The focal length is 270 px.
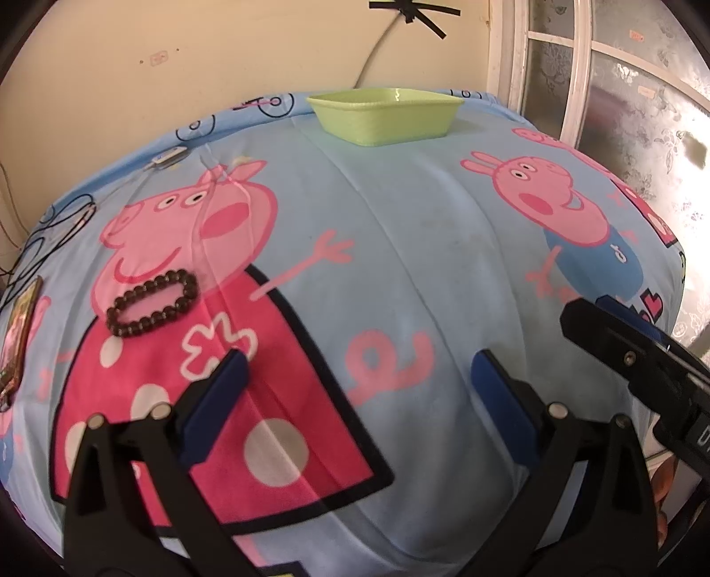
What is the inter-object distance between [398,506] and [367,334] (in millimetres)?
75

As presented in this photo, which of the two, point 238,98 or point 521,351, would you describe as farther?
point 238,98

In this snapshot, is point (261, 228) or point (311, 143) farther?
point (311, 143)

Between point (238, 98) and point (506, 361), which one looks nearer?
point (506, 361)

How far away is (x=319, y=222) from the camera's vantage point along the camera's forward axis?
0.179 m

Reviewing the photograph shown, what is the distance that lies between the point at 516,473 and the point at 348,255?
139mm

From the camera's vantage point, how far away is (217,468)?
7.9cm

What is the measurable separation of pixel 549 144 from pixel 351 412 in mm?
466

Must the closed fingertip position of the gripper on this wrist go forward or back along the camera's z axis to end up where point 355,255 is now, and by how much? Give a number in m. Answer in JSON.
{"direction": "forward", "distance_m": 0.025}

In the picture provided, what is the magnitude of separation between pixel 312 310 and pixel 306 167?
17.1cm

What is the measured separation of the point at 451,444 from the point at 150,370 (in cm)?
14.5

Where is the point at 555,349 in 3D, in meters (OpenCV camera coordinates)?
(0.102, 0.035, 0.111)

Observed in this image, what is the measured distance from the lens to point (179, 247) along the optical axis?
17.3 cm

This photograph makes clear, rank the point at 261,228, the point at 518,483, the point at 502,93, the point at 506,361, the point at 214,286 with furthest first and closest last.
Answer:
the point at 502,93 → the point at 261,228 → the point at 214,286 → the point at 506,361 → the point at 518,483

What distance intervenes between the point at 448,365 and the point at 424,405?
22 millimetres

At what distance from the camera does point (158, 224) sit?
200 mm

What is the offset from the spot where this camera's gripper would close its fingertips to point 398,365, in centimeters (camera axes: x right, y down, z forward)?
(1.7, 0.0, -2.1)

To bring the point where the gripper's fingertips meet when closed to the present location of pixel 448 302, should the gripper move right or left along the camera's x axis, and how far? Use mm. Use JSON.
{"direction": "right", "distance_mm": 45}

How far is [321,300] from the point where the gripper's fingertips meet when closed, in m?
0.031

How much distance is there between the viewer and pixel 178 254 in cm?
16.6

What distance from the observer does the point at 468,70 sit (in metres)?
0.491

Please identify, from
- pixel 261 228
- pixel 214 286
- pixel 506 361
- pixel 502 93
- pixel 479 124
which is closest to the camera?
pixel 506 361

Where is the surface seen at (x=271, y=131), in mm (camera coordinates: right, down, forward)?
(-135, -234, 367)

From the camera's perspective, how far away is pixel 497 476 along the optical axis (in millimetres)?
75

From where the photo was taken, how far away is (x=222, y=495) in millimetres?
71

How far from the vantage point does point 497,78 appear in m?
0.491

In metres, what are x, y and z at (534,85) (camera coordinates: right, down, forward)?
(0.445, -0.494, 0.448)
